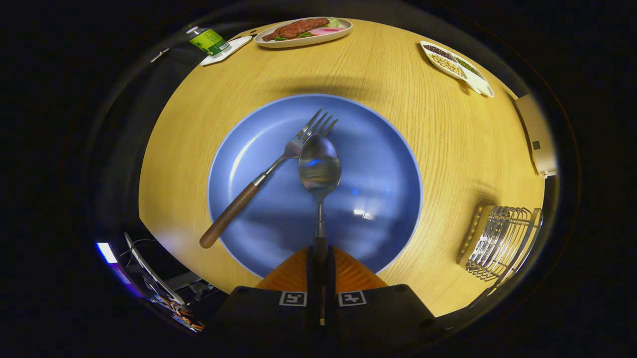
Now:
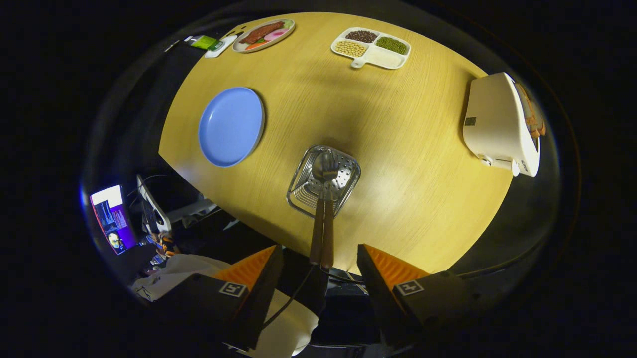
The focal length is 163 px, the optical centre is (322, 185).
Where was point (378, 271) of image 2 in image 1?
on the gripper
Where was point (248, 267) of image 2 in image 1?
on the gripper
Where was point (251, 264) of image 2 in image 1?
on the gripper
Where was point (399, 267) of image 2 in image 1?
on the gripper
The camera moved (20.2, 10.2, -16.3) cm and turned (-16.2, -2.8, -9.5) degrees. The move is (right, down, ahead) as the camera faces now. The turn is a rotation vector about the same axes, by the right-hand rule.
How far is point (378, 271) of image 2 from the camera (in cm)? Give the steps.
Same point in image 1: it moves with the camera, so can't triangulate
Depth by eye ≈ 9.0 cm
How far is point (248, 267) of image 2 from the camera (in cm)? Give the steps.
Same point in image 1: it moves with the camera, so can't triangulate
Depth by eye ≈ 9.3 cm
